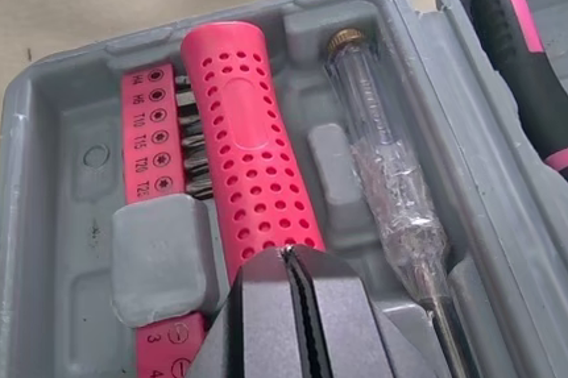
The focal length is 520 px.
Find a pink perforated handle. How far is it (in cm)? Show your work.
Pixel: (247, 138)
Edges: (208, 154), (286, 135)
Size in pixels = √((286 - 208)² + (154 - 135)²) = 80 px
Real size ≈ 2.0 cm
Depth = focal length × real size / size in pixels = 520 × 2.0 / 80 = 13.0 cm
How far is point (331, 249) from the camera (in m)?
0.13
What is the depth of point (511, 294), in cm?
10.6
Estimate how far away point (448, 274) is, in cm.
11.5
